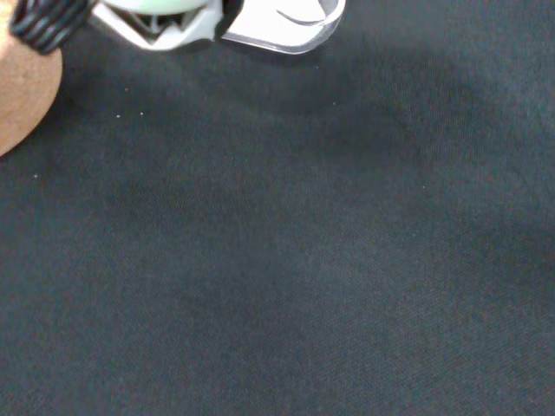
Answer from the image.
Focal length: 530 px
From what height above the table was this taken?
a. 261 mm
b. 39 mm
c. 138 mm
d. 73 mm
c.

